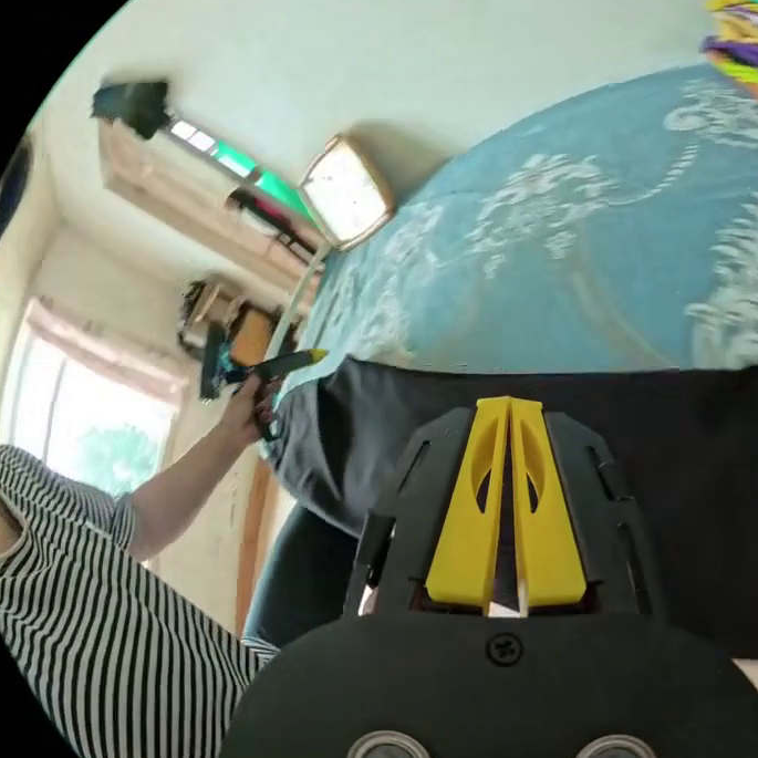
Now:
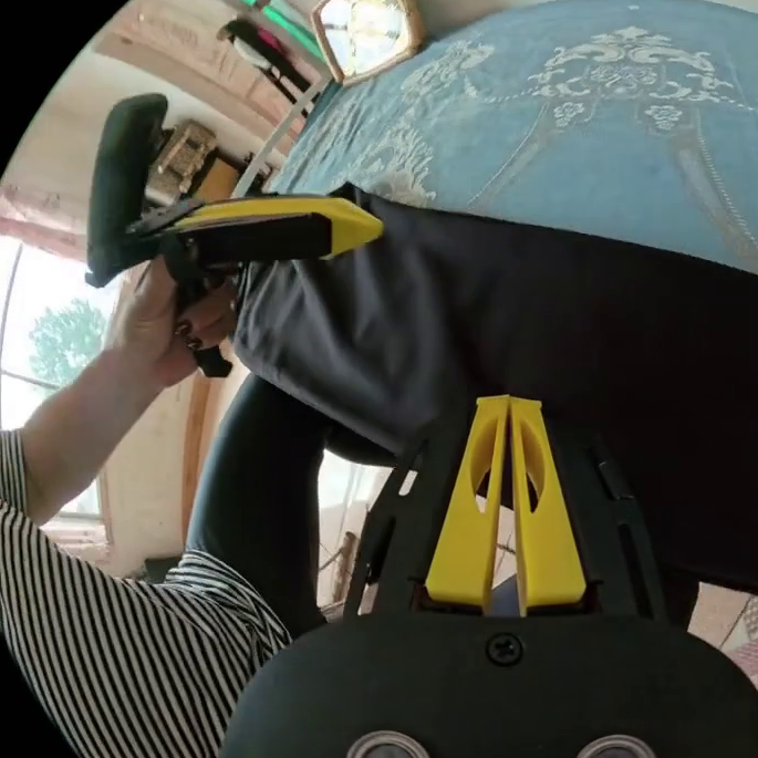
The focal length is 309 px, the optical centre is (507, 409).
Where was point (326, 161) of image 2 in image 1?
[339, 322]
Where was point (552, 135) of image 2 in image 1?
[485, 289]
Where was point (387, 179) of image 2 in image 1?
[383, 343]
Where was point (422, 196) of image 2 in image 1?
[405, 357]
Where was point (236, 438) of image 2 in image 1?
[290, 557]
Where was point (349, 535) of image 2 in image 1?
hidden
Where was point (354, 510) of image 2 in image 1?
hidden
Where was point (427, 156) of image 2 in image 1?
[407, 320]
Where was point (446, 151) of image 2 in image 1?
[418, 314]
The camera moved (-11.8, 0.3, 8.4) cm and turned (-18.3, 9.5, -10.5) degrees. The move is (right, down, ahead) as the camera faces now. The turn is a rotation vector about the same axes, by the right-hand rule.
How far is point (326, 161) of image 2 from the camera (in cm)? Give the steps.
In image 1: (339, 322)
Lens distortion: too large to triangulate
Estimated depth ≈ 56.6 cm
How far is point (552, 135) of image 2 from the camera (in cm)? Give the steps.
In image 1: (485, 289)
Lens distortion: too large to triangulate
Estimated depth ≈ 30.6 cm
